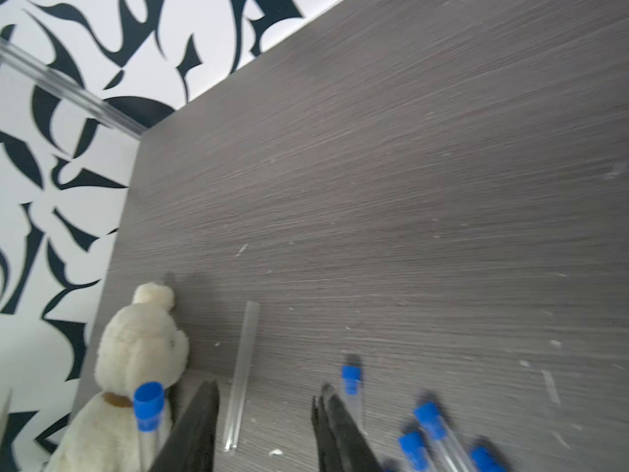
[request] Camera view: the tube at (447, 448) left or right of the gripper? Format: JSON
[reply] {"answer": "right"}
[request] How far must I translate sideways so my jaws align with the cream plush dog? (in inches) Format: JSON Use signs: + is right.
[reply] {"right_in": -6.1}
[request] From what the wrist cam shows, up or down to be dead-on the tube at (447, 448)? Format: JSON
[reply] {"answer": "down"}
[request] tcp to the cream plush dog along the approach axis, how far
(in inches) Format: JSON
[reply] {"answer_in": 7.3}
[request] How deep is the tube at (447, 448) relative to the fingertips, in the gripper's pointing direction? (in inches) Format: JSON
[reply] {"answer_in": 2.3}
